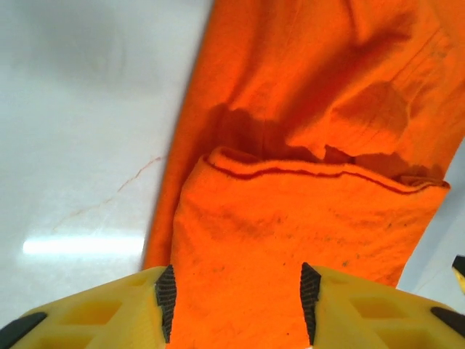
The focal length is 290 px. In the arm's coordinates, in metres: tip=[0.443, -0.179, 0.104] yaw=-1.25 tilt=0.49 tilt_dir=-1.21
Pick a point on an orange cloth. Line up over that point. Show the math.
Orange cloth: pixel (305, 218)
Spot straight below the gripper: (169, 186)
Error right in the image ~ 0.097 m
Error up in the image ~ -0.050 m
Image right, in the arm's axes = (cos(yaw), sin(yaw)) = (cos(-1.25), sin(-1.25)) = (0.315, -0.949)
Image up, in the arm's axes = (-sin(yaw), cos(yaw)) = (0.949, 0.315)
Move = error right * image right + error up * image up = 0.097 * (0.315, -0.949) + (-0.050) * (0.949, 0.315) = (-0.017, -0.108) m
Target = tip + move = (0.443, -0.179) + (-0.017, -0.108) = (0.426, -0.287) m
Length of the move = sqrt((-0.017)**2 + (-0.108)**2) = 0.109 m
Lined up before moving (within 0.02 m)? 0.109 >= 0.02, so no
